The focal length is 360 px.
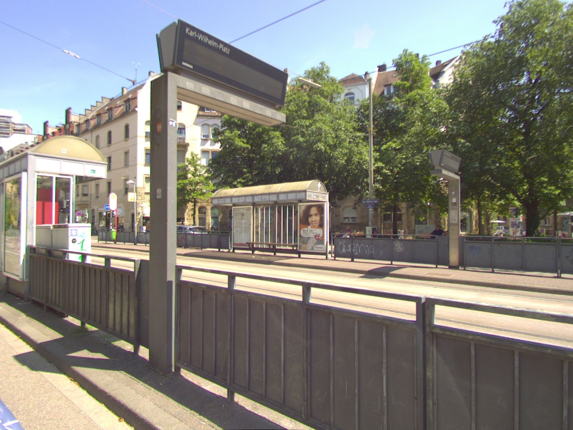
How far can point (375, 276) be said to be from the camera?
10.1 m

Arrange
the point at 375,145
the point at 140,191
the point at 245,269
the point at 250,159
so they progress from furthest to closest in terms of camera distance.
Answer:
1. the point at 140,191
2. the point at 250,159
3. the point at 375,145
4. the point at 245,269

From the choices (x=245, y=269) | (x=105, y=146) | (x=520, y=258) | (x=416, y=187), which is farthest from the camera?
(x=105, y=146)

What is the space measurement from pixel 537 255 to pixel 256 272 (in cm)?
754

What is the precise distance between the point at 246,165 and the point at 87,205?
109 feet

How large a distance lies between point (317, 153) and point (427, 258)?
15.9 m

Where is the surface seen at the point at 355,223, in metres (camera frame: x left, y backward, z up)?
(-8.31, -43.78, -0.98)

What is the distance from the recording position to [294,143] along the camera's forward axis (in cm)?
2487

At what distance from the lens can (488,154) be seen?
1732 centimetres

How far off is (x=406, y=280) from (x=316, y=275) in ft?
8.15

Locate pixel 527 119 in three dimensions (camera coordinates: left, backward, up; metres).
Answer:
(-11.44, -17.73, 4.41)

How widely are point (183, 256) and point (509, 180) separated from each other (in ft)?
53.0

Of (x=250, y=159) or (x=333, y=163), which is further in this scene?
(x=250, y=159)

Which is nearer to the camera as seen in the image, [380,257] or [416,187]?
[380,257]

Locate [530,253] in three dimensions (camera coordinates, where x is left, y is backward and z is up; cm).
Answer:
(-631, -967, -97)

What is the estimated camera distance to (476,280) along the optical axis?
873 cm

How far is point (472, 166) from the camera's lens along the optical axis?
55.6ft

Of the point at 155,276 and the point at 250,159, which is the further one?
the point at 250,159

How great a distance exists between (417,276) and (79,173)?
8291 millimetres

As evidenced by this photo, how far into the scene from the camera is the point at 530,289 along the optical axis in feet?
26.3

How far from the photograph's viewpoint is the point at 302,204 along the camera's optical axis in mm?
14127

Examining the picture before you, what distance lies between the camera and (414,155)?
2093cm

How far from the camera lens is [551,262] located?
9.43 metres
